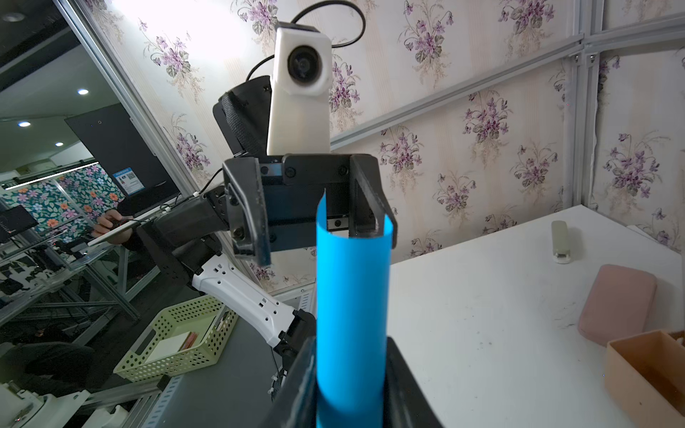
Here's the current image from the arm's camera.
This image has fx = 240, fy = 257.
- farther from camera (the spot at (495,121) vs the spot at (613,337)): spot at (495,121)
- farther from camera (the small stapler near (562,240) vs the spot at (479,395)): small stapler near (562,240)
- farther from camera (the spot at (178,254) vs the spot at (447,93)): spot at (447,93)
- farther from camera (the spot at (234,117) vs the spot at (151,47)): spot at (151,47)
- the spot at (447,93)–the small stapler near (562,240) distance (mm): 411
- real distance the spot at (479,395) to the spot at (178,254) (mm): 548
